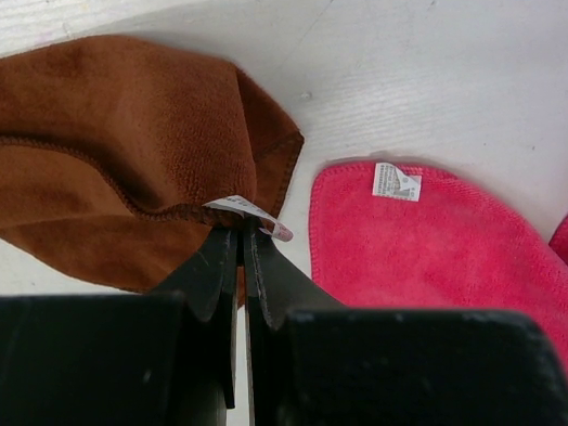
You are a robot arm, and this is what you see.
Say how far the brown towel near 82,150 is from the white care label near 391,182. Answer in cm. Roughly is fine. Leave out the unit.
17
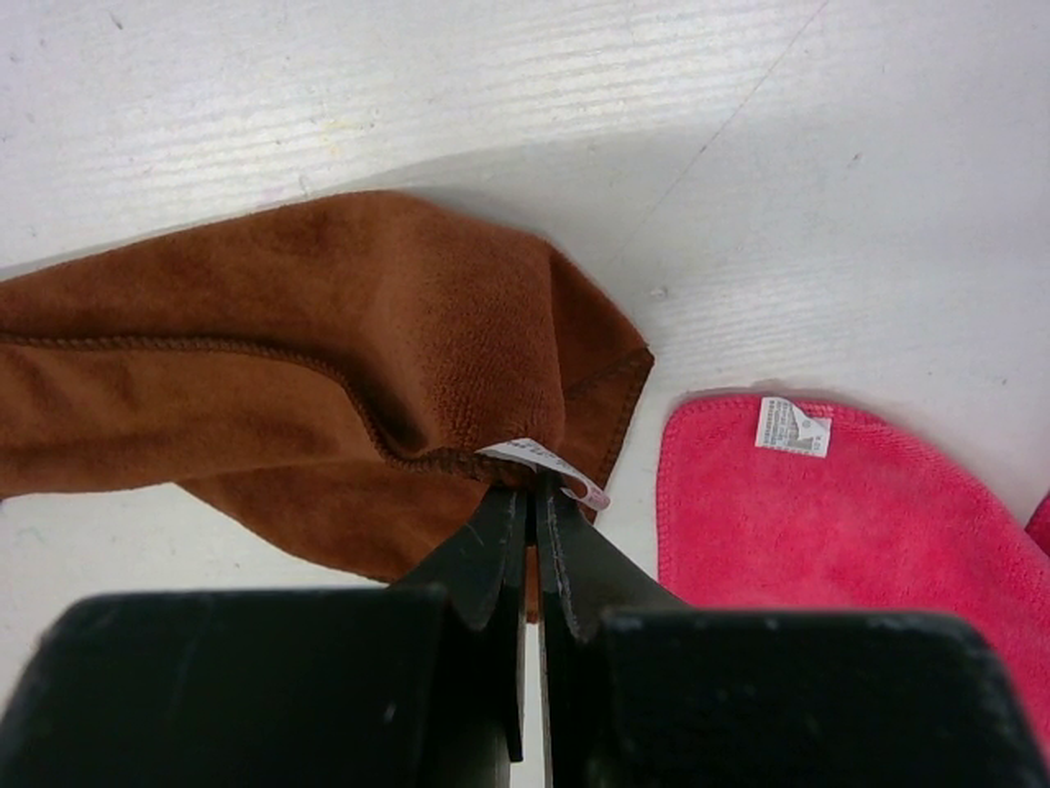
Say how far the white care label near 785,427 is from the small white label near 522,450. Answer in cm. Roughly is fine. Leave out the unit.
13
